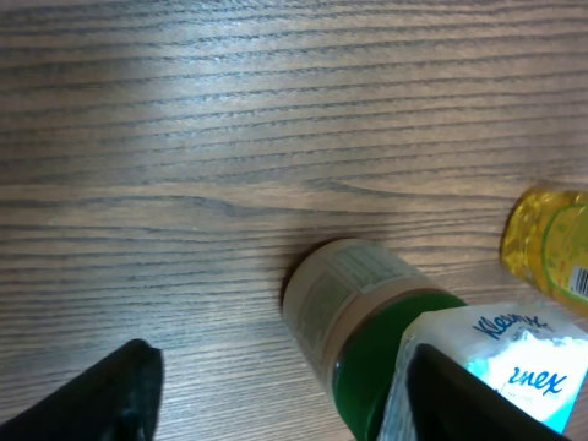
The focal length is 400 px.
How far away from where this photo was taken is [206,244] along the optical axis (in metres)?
0.180

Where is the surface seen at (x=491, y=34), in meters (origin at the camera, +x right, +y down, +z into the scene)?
(0.097, -0.091, 0.198)

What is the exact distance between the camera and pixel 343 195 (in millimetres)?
197

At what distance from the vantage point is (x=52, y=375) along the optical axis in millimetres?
173

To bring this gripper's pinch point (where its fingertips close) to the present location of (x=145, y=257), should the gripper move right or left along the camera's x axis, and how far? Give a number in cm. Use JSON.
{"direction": "left", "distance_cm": 6.0}

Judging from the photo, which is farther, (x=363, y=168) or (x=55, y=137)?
(x=363, y=168)

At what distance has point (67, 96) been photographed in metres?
0.142

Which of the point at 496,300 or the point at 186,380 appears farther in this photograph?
the point at 496,300

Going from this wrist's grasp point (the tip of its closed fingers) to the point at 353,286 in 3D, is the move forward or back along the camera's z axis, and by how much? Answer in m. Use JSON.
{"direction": "forward", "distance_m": 0.069}

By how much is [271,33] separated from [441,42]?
8.4 centimetres

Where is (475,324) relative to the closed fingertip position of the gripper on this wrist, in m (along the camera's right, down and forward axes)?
(0.054, -0.006, 0.015)

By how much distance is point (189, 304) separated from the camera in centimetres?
18.6

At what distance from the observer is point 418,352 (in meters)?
0.088

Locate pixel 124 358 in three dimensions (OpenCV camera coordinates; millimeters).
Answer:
(-35, 28, 80)

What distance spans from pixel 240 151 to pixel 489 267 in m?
0.176

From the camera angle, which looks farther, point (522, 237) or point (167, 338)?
point (522, 237)

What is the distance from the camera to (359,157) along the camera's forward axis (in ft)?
0.634

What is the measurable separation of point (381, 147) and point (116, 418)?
161 mm

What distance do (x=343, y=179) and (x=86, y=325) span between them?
0.443 feet

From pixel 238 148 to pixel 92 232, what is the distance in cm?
6.9

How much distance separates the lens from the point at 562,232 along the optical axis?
0.216 metres

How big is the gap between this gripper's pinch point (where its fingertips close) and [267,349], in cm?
12.1

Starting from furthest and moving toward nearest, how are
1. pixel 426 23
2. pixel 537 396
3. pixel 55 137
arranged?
pixel 426 23 > pixel 55 137 > pixel 537 396

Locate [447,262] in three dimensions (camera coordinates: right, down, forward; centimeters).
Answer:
(9.0, 2.5, 23.7)

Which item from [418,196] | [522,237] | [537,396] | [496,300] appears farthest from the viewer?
[496,300]

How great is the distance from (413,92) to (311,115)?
5.3 centimetres

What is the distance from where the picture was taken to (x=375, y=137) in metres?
0.193
